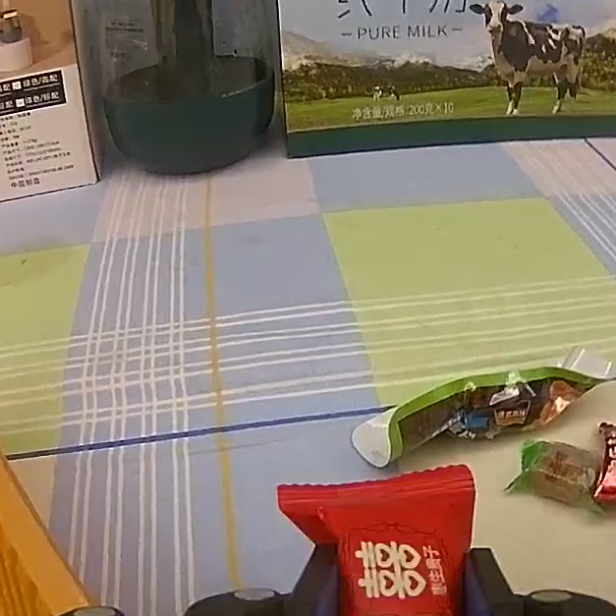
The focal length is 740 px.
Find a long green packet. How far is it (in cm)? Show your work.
Position in the image: (493, 404)
Endpoints: (352, 441), (614, 372)
Size in pixels = sqrt((614 - 352)^2 + (441 - 372)^2) = 271 px
Physical size ≈ 11.7 cm
Depth = focal length * physical size / size in pixels = 740 * 11.7 / 271 = 31.9 cm
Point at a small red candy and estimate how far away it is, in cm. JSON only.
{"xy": [401, 532], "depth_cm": 15.2}
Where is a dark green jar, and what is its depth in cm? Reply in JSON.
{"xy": [188, 35], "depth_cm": 42.9}
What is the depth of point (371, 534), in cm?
15.1
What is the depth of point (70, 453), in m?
0.30
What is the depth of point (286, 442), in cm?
31.0
